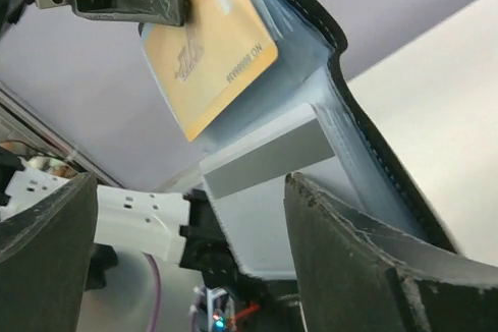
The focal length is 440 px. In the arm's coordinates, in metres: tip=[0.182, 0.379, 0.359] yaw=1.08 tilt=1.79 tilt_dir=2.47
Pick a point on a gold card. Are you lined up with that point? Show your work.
Gold card: at (210, 55)
Where the gripper would land if it went straight down: (271, 257)
Error right in the image ≈ 0.023 m (as if seen from straight overhead; perspective puts the point's pixel left of the landing spot)
Error up in the image ≈ 0.043 m
Image right, in the arm's axes = (cos(yaw), sin(yaw)) = (cos(1.08), sin(1.08)) = (0.471, 0.882)
Image up, in the arm's axes = (-sin(yaw), cos(yaw)) = (-0.882, 0.471)
Move = error right * image right + error up * image up = 0.023 * (0.471, 0.882) + 0.043 * (-0.882, 0.471) = (-0.027, 0.041) m
Target = tip + move = (0.182, 0.379) + (-0.027, 0.041) = (0.155, 0.420) m
Length of the move = sqrt((-0.027)^2 + 0.041^2) = 0.049 m
Lined up (within 0.02 m)? 0.049 >= 0.02, so no
